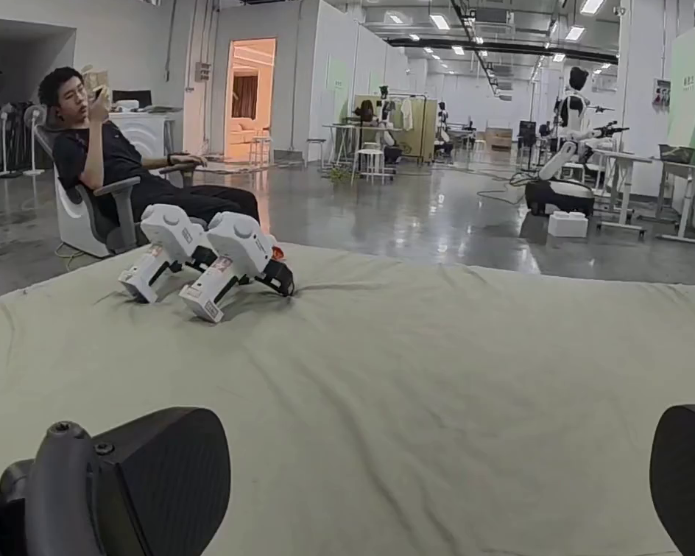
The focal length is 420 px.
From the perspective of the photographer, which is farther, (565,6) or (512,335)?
(565,6)

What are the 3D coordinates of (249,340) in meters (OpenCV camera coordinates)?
(-0.163, 0.105, 0.684)

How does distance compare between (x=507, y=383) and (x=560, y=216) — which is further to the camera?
(x=560, y=216)

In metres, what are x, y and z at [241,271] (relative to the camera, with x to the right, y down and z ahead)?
(-0.209, -0.009, 0.811)

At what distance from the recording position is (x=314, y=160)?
695.2 centimetres

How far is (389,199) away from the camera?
4.643 metres

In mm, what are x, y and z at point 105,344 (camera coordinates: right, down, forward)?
(-408, 122, 638)

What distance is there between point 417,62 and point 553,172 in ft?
14.291

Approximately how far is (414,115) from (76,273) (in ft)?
22.118

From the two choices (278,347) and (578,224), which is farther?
(578,224)

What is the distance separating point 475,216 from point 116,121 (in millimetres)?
3193

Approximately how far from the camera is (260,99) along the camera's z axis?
7033 millimetres

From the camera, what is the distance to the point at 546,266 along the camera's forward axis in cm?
252.7

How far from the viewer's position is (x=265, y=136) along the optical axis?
23.031 feet

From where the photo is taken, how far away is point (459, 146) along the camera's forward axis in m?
6.789

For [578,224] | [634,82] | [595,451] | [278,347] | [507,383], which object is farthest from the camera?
[634,82]

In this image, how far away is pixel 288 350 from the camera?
660 millimetres

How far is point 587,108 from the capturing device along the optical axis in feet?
10.948

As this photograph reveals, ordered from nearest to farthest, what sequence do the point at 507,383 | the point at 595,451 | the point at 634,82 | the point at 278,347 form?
1. the point at 595,451
2. the point at 507,383
3. the point at 278,347
4. the point at 634,82

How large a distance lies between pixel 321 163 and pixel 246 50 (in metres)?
2.648

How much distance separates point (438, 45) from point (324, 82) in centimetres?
215.5

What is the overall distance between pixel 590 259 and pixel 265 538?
113.99 inches

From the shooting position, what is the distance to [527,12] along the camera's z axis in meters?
6.058
